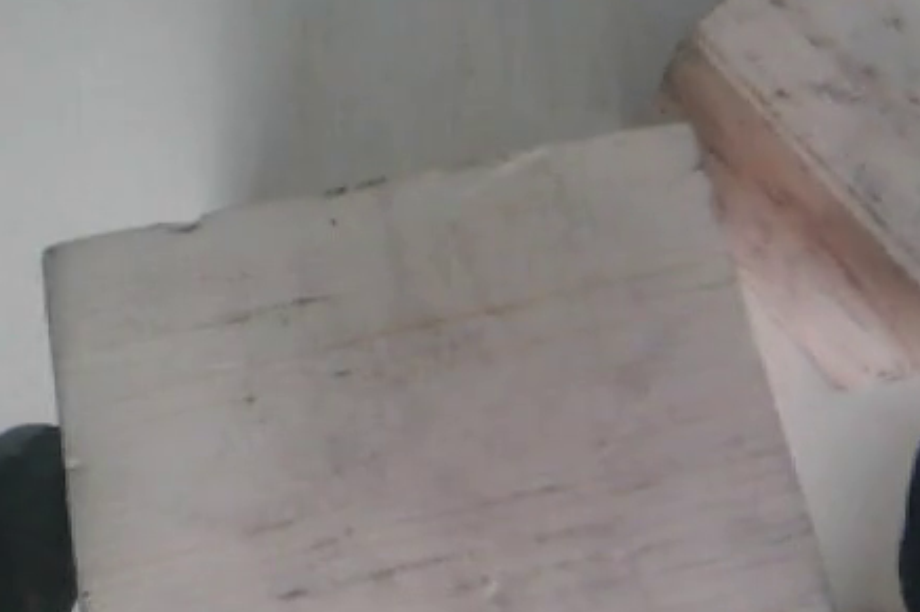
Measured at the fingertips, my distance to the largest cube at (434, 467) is 0.008 m.
